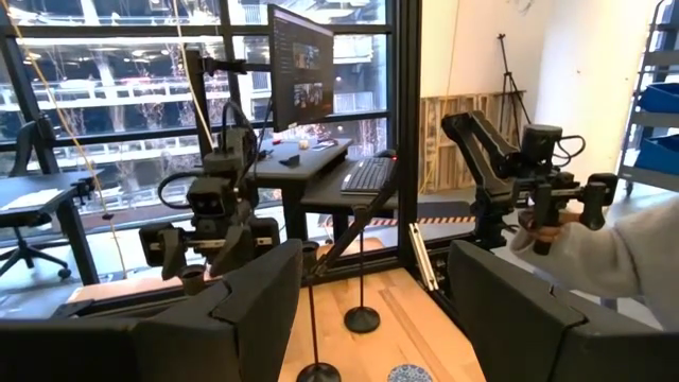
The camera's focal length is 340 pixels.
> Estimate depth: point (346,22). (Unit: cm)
about 337.0 cm
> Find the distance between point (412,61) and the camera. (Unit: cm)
about 68.8 cm
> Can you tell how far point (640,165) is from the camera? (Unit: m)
about 3.309 m
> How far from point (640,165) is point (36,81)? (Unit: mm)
about 5439 mm
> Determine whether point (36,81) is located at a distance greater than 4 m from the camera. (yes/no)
no
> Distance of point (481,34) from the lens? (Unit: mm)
about 3390 mm
